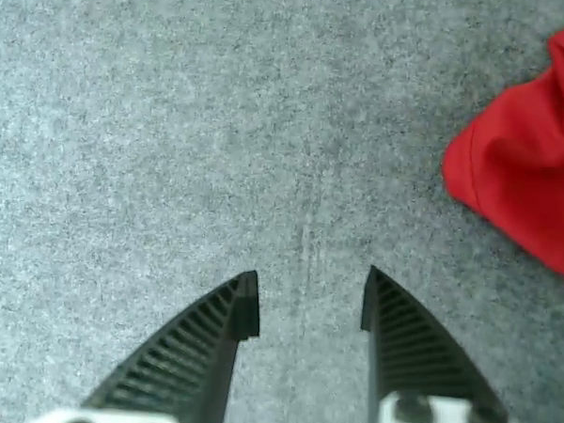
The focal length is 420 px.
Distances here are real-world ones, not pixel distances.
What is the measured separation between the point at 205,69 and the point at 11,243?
0.191 meters

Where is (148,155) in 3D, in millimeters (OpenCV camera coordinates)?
(-94, -39, 297)

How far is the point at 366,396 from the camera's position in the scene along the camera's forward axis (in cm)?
26.5

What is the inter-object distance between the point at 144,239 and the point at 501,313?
0.774ft

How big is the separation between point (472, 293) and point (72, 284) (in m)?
0.269

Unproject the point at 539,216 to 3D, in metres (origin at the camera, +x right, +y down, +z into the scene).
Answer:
(0.141, 0.003, 0.234)

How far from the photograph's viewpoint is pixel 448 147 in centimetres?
26.0

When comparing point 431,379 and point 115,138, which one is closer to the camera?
point 431,379

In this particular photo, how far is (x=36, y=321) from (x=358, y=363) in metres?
0.230

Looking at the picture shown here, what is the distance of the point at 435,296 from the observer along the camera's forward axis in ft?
0.865

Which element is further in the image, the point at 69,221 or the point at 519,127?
the point at 69,221

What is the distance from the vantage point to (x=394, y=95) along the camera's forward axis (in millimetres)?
272

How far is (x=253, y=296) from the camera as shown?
4.76 inches

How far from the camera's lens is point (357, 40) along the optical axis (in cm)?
27.6

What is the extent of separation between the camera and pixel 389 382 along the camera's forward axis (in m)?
0.085

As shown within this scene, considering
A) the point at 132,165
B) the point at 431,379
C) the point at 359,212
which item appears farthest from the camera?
the point at 132,165

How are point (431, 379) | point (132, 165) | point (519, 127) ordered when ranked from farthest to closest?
point (132, 165) > point (519, 127) > point (431, 379)

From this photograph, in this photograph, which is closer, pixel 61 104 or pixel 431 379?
pixel 431 379

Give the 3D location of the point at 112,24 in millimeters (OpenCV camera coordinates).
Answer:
(-121, -133, 305)

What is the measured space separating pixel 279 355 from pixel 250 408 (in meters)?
0.040

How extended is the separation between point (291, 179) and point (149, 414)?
21.3cm

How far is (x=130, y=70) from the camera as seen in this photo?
0.302 metres

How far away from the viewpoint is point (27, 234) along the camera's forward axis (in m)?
0.311
